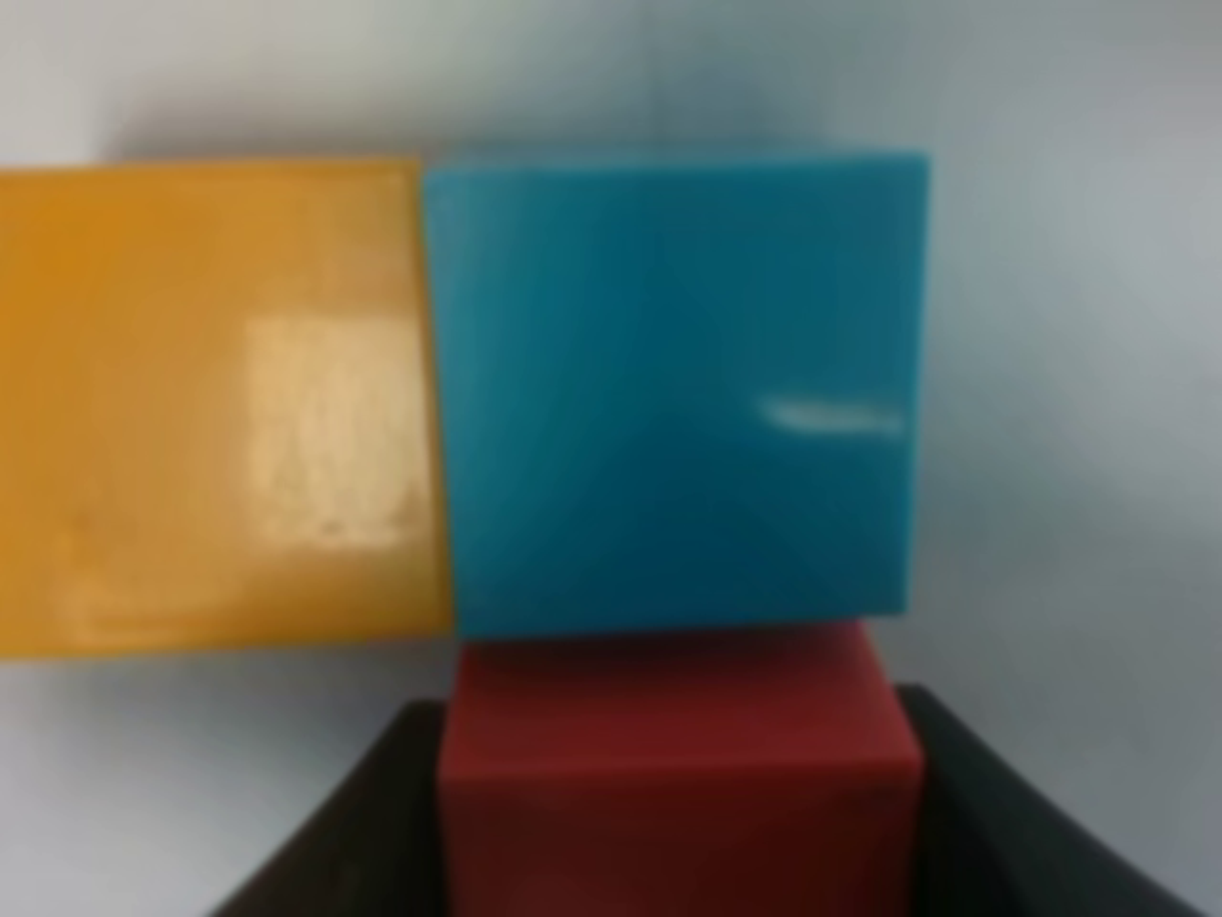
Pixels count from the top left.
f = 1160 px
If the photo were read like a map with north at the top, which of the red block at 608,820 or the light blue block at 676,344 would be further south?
the red block
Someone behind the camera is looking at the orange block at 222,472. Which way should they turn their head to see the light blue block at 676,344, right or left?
right
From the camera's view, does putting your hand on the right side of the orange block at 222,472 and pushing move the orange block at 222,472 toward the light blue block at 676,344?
no
